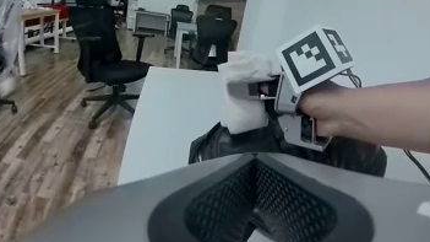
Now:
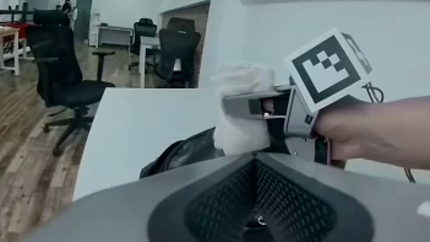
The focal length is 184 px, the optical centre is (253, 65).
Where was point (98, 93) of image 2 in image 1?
[139, 72]
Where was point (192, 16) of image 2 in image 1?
[230, 4]
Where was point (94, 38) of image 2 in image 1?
[132, 22]
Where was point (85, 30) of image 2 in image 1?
[123, 13]
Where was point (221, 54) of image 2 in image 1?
[257, 42]
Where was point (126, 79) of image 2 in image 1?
[162, 61]
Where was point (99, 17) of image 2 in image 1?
[137, 2]
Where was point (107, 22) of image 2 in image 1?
[144, 7]
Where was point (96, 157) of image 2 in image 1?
[143, 129]
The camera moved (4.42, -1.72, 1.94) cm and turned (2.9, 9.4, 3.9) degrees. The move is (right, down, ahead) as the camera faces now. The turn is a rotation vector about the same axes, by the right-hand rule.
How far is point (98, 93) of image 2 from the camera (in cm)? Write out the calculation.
Match in image 1: (139, 72)
Lens distortion: too large to triangulate
Estimated depth: about 123.2 cm
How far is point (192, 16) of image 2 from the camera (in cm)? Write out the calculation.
Match in image 1: (230, 4)
Lens distortion: small
With the camera's turn undone = (230, 4) rotated by (-2.9, -9.4, -3.9) degrees = (195, 15)
Shift in x = 195 - 192 = 3 px, too small to triangulate
Estimated depth: about 304.5 cm
